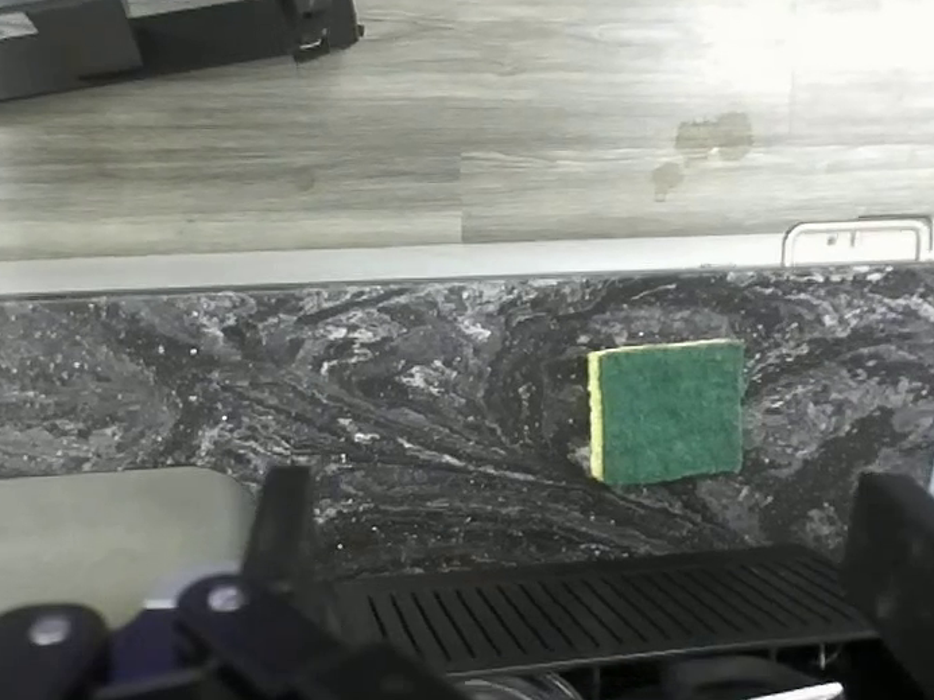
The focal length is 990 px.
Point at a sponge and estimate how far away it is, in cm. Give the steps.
Location: (666, 388)
Edges: (590, 414), (739, 409)
Span in the image = sqrt((739 - 590)^2 + (414 - 409)^2) = 149 px
Physical span: about 8.4 cm
Depth = focal length * physical span / span in the image = 990 * 8.4 / 149 = 55.8 cm
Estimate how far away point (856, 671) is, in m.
0.393
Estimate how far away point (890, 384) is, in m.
0.572
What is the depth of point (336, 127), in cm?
135.0
